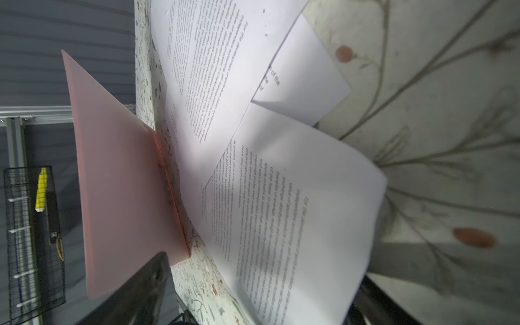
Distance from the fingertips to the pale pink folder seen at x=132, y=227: 21.6 cm.
